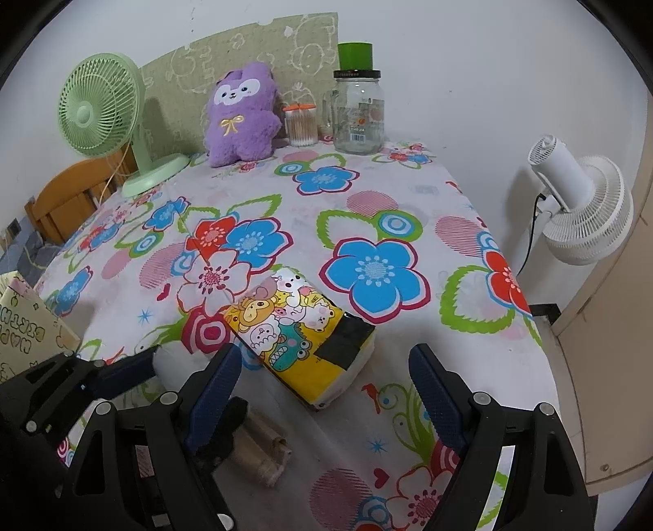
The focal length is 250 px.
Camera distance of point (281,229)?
23.2 cm
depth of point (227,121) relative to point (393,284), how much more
16.7 cm
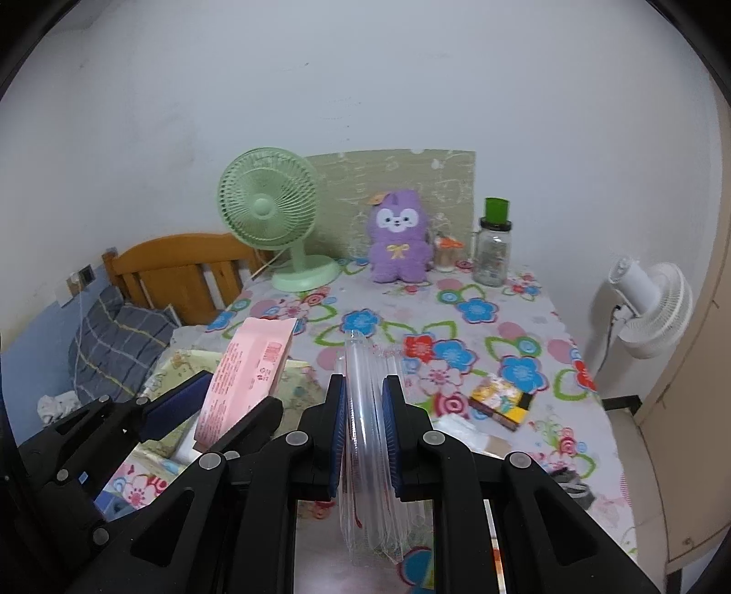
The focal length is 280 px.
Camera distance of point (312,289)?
63.3 cm
